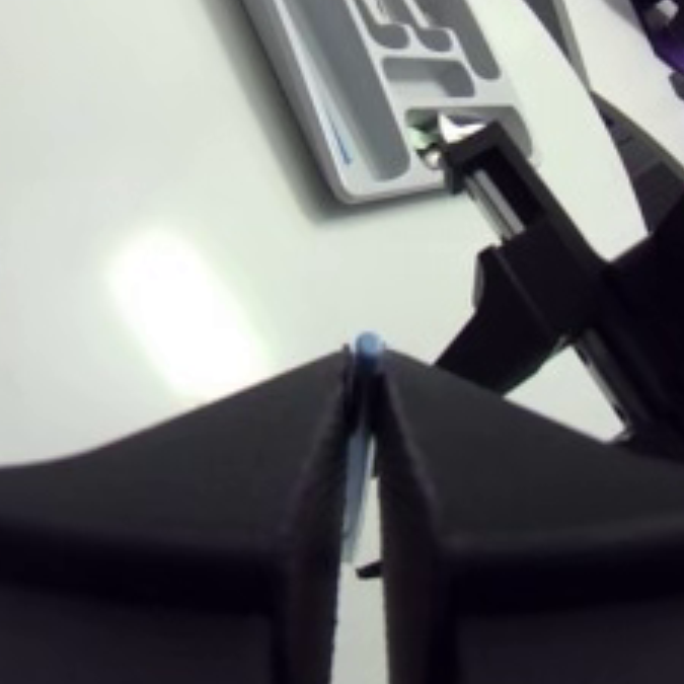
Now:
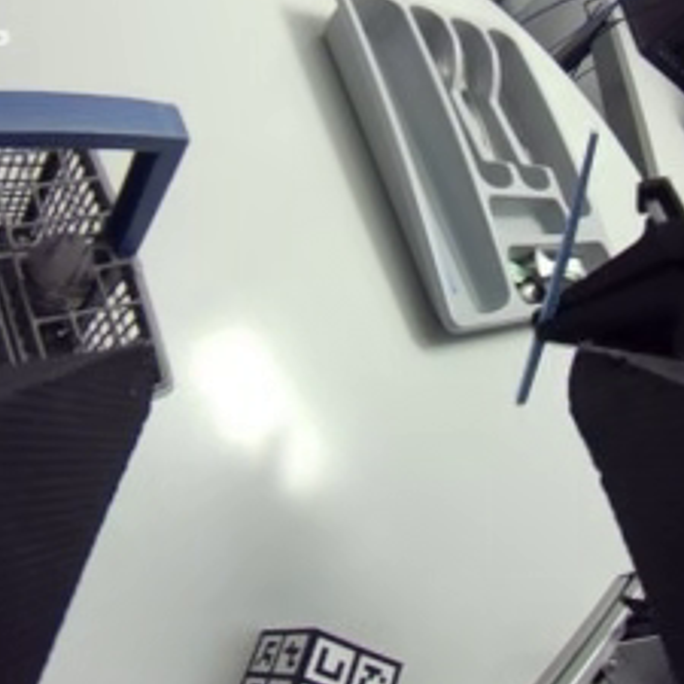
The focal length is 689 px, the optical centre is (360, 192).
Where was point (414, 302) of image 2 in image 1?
[304, 176]
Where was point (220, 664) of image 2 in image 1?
hidden
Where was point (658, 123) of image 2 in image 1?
out of view
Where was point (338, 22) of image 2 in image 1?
out of view
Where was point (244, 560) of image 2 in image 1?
hidden
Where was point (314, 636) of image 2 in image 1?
hidden
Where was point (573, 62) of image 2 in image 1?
out of view
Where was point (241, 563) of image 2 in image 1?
hidden
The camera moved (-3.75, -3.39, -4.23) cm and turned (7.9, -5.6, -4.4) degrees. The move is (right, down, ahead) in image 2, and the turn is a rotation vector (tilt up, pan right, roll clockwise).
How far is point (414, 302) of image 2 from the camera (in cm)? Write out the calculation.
In image 1: (304, 176)
Lens distortion: small
Without the rotation = (304, 176) rotated by (-7.9, 5.6, 4.4) degrees = (369, 270)
Shift in x = 369 - 414 = -45 px
Pixels from centre = 369 - 360 = 9 px
Depth = (focal length * move right - pixels from centre * move ahead) / shift = (689 * (-3.75) - 9 * (-4.23)) / (-45) = (-2583.75 - (-38.07)) / (-45) = -2545.68 / (-45) = 56.6 cm
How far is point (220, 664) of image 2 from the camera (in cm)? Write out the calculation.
In image 1: hidden, so can't triangulate
Depth ~ 31.2 cm
